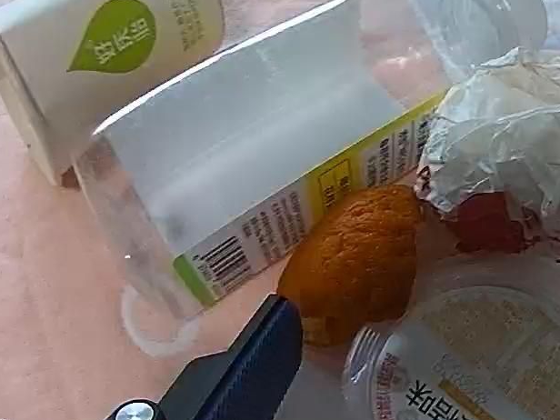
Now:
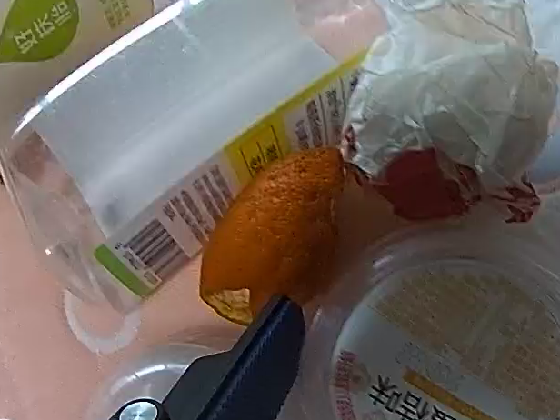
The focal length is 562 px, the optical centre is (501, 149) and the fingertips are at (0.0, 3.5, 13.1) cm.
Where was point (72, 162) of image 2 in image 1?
[137, 171]
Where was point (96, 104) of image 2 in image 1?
[171, 120]
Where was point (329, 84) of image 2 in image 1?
[402, 125]
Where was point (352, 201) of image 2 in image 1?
[424, 235]
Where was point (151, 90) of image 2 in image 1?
[224, 112]
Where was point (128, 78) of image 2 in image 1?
[210, 100]
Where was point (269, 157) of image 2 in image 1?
[342, 188]
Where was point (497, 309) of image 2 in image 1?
[530, 335]
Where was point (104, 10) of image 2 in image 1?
[180, 31]
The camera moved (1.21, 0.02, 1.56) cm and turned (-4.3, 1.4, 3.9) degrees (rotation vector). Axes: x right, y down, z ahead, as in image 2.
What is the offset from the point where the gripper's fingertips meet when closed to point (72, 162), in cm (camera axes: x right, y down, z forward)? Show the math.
In image 1: (137, 171)
Lens distortion: too large to triangulate
Depth by eye ≈ 14.0 cm
Right of the camera ≈ -13.6 cm
Down from the camera ≈ 0.4 cm
From the fingertips = (right, down, depth) - fingertips = (-13.6, 0.4, 14.0) - (0.0, 3.5, 13.1) = (-13.6, -3.1, 0.9) cm
Would the fingertips close on that exact spot? no
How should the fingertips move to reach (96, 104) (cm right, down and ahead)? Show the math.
In image 1: (171, 120)
Lens distortion: too large to triangulate
Depth by eye ≈ 13.6 cm
Right of the camera ≈ -12.1 cm
Down from the camera ≈ -1.4 cm
From the fingertips = (right, down, depth) - fingertips = (-12.1, -1.4, 13.6) - (0.0, 3.5, 13.1) = (-12.1, -4.9, 0.5) cm
Would the fingertips close on that exact spot? no
